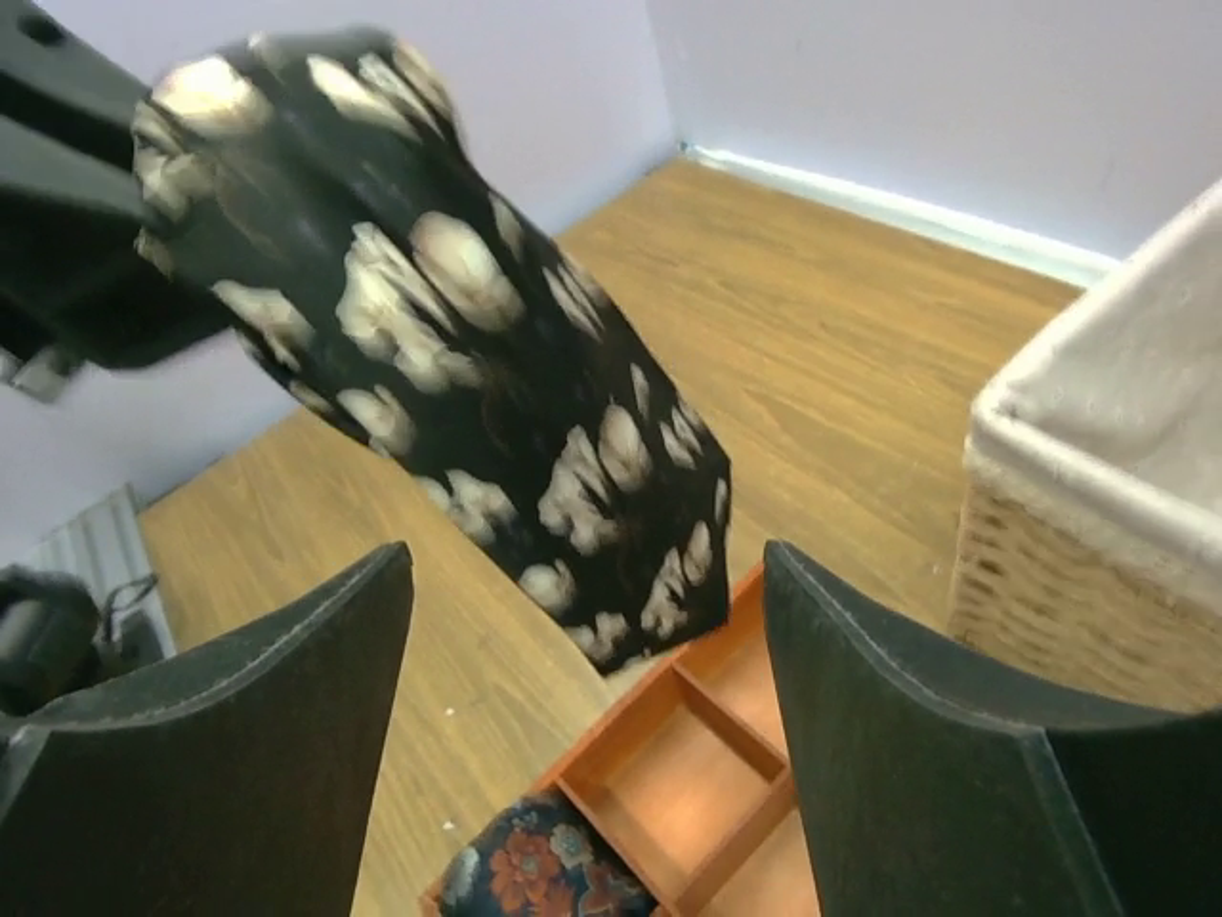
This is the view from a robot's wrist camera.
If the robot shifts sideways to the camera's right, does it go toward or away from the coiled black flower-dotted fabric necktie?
away from
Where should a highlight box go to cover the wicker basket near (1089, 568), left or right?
right
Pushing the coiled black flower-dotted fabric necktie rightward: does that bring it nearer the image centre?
yes
